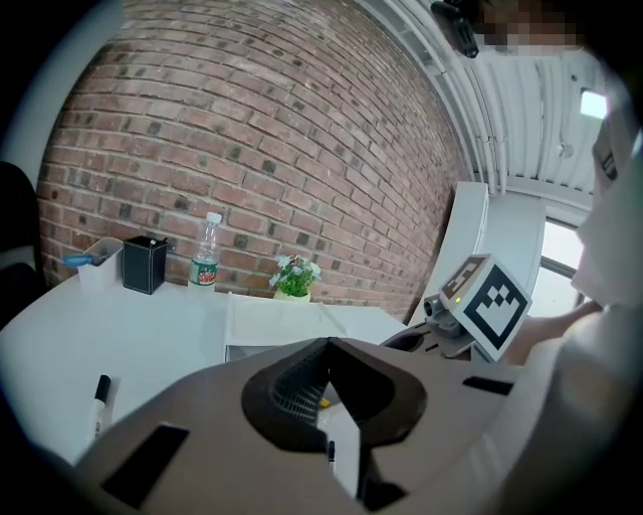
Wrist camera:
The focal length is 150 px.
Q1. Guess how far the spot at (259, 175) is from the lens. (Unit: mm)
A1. 387 millimeters

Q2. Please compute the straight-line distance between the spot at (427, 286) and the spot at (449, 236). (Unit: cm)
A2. 44.2 centimeters

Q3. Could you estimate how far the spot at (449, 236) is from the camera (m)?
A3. 1.018 meters

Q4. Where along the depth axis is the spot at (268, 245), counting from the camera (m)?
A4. 0.465 meters

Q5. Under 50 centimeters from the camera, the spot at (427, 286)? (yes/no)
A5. No

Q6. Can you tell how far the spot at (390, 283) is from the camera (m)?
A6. 0.892 meters

